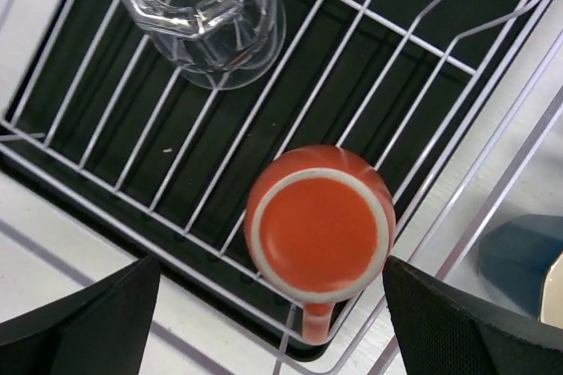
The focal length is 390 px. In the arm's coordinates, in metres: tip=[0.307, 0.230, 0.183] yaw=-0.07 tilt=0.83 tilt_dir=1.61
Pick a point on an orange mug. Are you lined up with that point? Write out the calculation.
Orange mug: at (318, 225)
Where the gripper would land, going straight down: (273, 240)
Gap right in the image ≈ 0.020 m
Gap up in the image ≈ 0.007 m
Image right, in the arm's axes = (cos(yaw), sin(yaw)) = (cos(-0.07), sin(-0.07)) = (0.998, -0.070)
Image up, in the arm's axes = (-sin(yaw), cos(yaw)) = (0.070, 0.998)
Move = gap right * image right + gap up * image up = 0.020 * (0.998, -0.070) + 0.007 * (0.070, 0.998) = (0.020, 0.006) m
Target = tip + move = (0.307, 0.230) + (0.020, 0.006) = (0.327, 0.236) m
Length of the move = sqrt(0.020^2 + 0.006^2) = 0.021 m
Lined up (within 0.02 m)? 0.021 >= 0.02, so no
